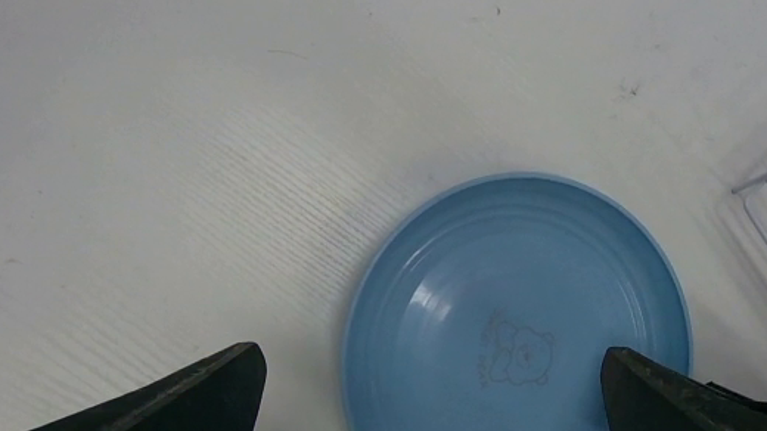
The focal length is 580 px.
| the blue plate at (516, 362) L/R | Right. |
